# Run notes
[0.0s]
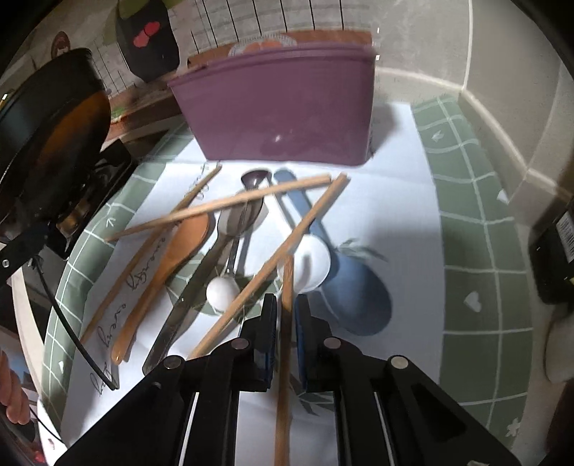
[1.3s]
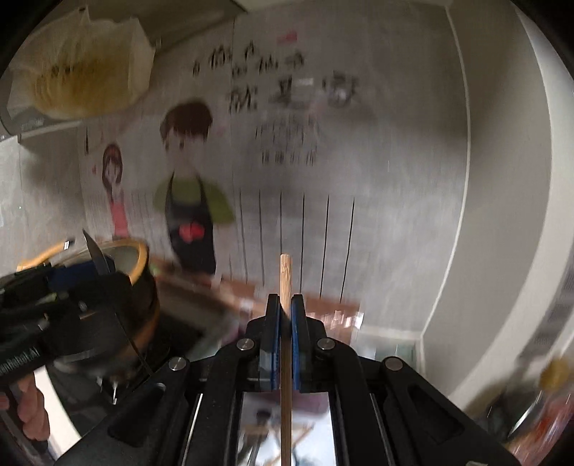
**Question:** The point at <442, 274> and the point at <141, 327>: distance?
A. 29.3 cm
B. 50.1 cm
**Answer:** B

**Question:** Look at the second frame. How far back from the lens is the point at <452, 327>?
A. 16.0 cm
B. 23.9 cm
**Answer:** B

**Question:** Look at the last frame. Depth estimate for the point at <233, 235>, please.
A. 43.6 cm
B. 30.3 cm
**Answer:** A

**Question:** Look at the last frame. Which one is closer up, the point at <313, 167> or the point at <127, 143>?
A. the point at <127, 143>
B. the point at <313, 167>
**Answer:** B

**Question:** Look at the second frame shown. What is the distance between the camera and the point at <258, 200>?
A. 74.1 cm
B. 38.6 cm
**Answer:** B

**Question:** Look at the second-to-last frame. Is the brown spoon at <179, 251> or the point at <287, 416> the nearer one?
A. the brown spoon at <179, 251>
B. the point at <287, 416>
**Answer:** B

